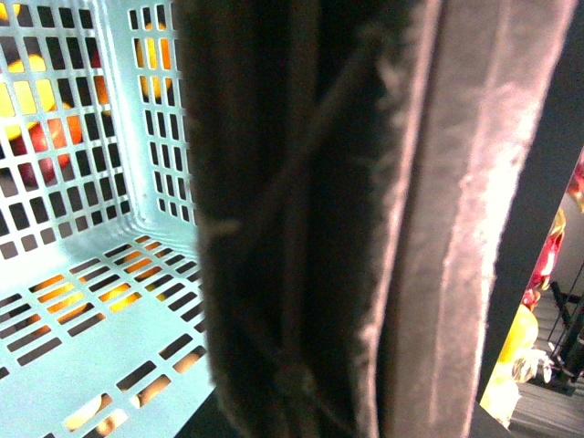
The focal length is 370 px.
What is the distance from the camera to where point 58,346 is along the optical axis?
239 mm

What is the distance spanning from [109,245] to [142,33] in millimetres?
185

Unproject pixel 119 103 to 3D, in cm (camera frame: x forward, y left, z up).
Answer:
(30.3, 14.4, 10.1)

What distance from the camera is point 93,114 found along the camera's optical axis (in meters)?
0.294

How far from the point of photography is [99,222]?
1.081ft

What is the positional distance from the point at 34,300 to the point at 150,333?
10.3 centimetres

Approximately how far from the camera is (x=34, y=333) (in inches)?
9.83

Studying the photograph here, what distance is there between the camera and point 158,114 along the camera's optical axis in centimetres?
30.9

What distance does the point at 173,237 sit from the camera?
345mm

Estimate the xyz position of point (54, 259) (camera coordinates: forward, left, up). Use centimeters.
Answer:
(30.1, 19.8, -2.9)

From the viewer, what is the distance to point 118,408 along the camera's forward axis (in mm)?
205

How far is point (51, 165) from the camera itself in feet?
0.922

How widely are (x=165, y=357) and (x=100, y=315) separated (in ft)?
0.223

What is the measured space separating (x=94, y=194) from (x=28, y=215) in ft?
0.166

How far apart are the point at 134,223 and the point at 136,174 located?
0.158 ft

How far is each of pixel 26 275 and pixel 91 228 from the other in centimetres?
6.0

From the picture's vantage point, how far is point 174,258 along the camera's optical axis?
330 mm

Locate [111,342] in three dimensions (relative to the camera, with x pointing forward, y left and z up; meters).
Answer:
(0.242, 0.120, -0.079)
